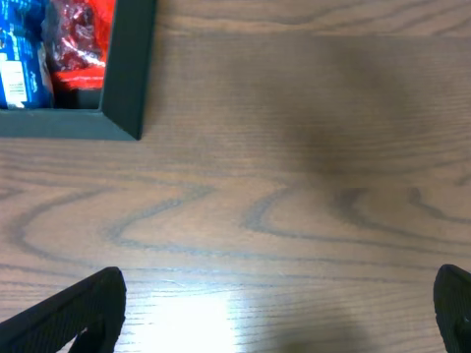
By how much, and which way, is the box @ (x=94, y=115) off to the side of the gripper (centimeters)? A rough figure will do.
Left by 14 cm.
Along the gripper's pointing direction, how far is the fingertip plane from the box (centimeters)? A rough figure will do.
18 cm.
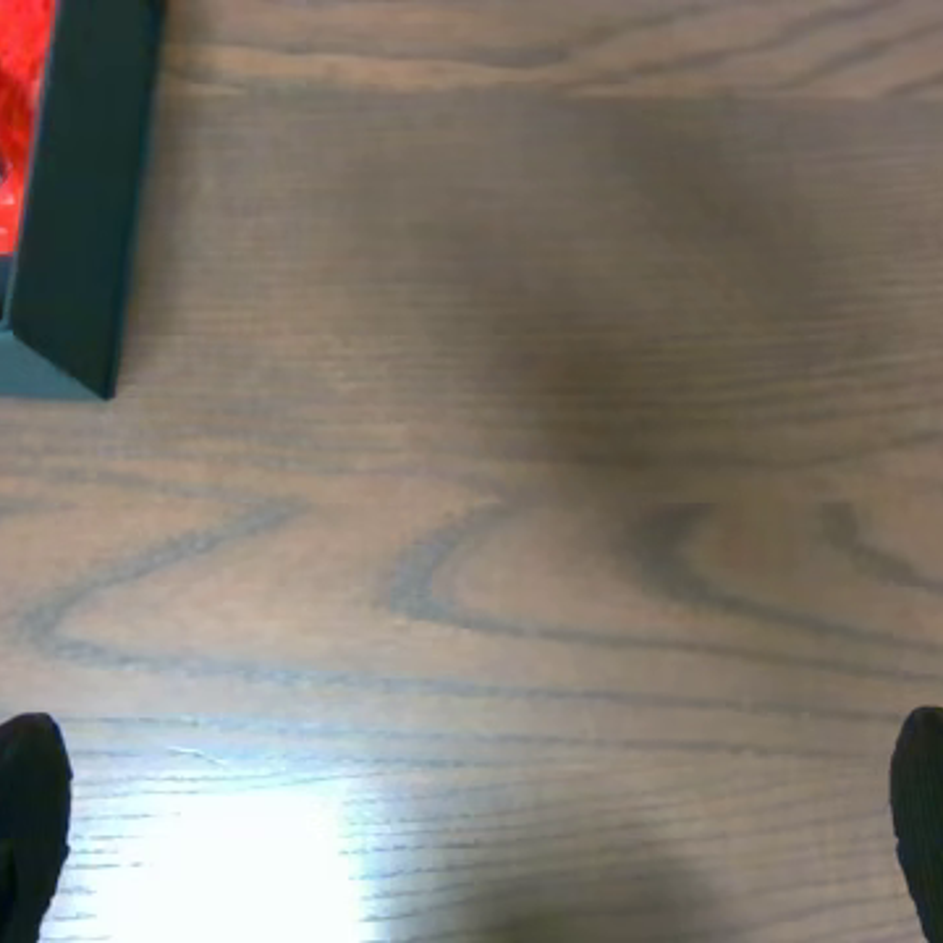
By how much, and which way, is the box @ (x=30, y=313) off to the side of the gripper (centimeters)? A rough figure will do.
Left by 14 cm.
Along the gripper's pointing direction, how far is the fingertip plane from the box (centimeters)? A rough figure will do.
19 cm.
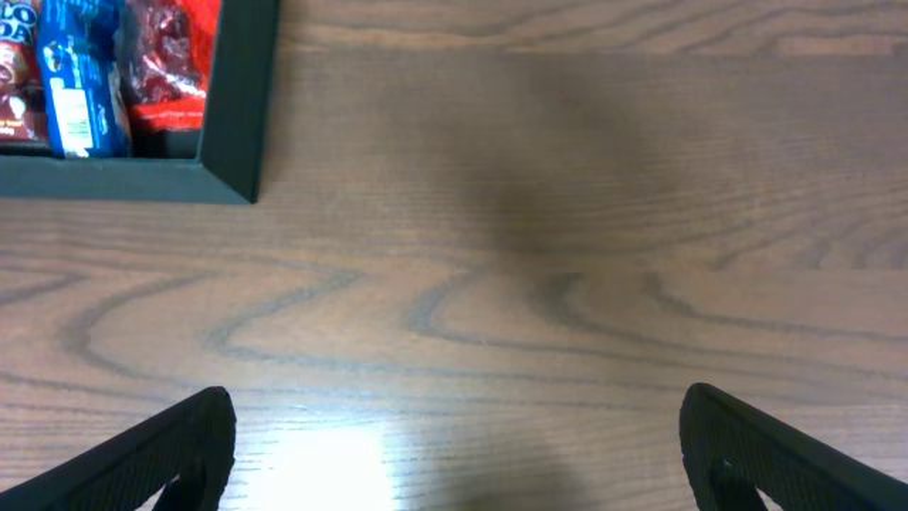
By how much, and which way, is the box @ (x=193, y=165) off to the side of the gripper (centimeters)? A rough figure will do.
Left by 14 cm.
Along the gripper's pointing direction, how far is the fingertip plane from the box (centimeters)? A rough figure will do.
17 cm.
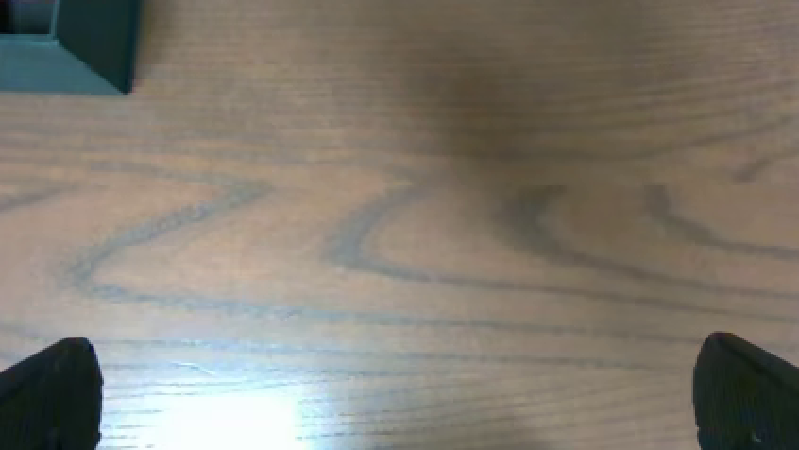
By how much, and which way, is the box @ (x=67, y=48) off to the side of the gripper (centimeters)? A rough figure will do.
Left by 14 cm.
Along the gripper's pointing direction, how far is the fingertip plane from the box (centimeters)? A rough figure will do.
18 cm.
